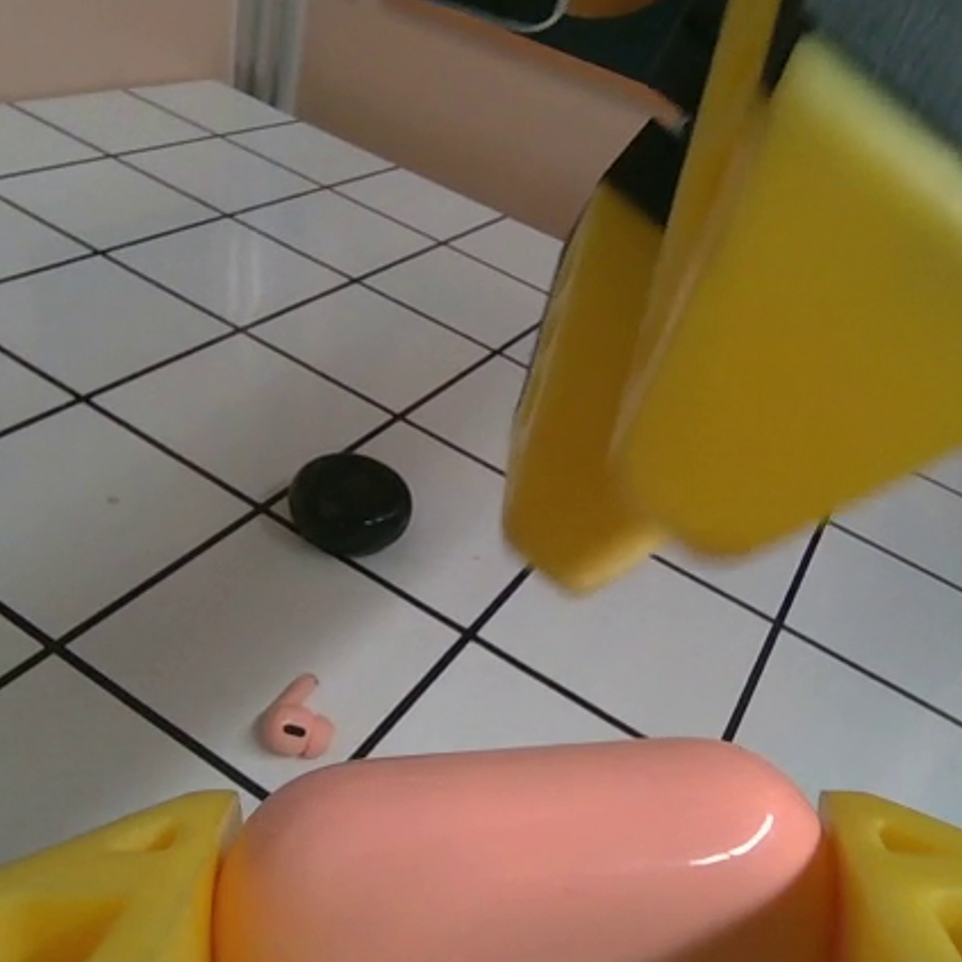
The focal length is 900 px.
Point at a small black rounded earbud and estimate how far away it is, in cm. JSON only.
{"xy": [349, 499], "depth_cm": 35.1}
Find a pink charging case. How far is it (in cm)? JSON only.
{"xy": [528, 904], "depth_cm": 7.5}
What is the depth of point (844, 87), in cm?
6.4
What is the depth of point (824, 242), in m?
0.07
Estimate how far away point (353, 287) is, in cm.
53.0
